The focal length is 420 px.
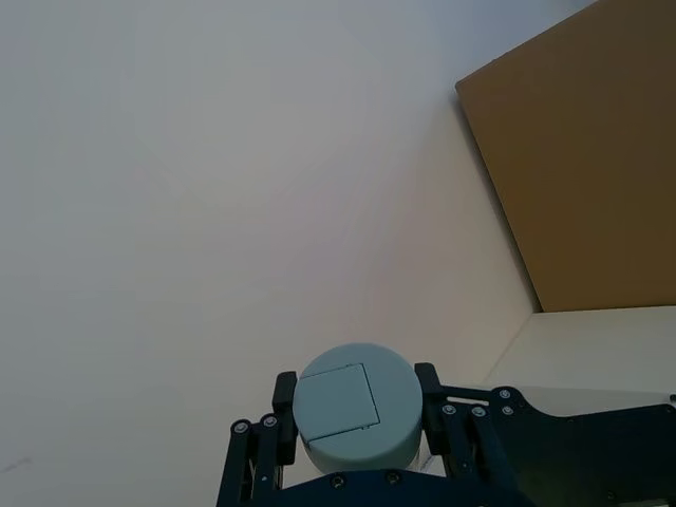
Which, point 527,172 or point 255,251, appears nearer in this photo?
point 255,251

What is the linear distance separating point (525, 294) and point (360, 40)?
2.089 ft

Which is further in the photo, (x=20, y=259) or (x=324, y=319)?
(x=324, y=319)

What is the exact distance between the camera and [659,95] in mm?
669

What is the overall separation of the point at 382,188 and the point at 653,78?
47.0 centimetres

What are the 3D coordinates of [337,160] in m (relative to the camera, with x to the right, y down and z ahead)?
(-0.003, -0.132, 0.631)

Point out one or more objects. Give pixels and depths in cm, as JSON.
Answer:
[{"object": "brown board", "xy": [581, 158], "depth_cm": 76.8}]

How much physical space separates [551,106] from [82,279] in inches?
31.39

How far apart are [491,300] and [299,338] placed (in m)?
0.465

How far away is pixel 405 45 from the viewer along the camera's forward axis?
0.785m

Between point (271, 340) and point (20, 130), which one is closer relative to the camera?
point (20, 130)

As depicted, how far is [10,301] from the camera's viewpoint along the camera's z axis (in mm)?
361

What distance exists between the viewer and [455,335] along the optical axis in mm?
742

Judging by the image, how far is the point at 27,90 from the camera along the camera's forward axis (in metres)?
0.386

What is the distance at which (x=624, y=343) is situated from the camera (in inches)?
28.08

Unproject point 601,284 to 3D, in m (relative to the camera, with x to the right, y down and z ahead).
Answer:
(0.520, 0.074, 0.820)

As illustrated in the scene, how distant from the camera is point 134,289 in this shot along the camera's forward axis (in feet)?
1.400

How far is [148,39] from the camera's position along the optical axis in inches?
18.21
